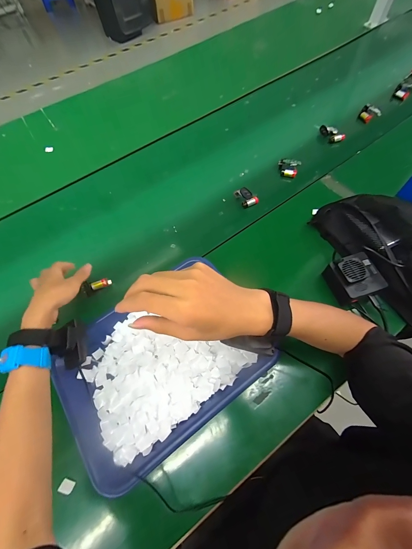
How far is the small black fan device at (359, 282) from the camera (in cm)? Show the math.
Endpoints: (332, 292), (375, 267)
Actual span: about 9.3 cm
Span in pixels = sqrt((375 - 332)^2 + (292 - 267)^2) = 50 px
Focal length: about 250 px
Distance from the camera = focal length * actual span / span in pixels = 250 * 9.3 / 50 = 46.5 cm
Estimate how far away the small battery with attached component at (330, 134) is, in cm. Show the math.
Endpoints: (320, 126), (342, 141)
Actual span: about 7.3 cm
Span in pixels = sqrt((342 - 320)^2 + (141 - 126)^2) = 27 px
Distance from the camera = focal length * actual span / span in pixels = 250 * 7.3 / 27 = 67.6 cm
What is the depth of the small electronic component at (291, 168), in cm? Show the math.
Endpoints: (278, 164), (301, 164)
Actual span: about 6.0 cm
Span in pixels = 301 - 278 = 23 px
Distance from the camera = focal length * actual span / span in pixels = 250 * 6.0 / 23 = 65.2 cm
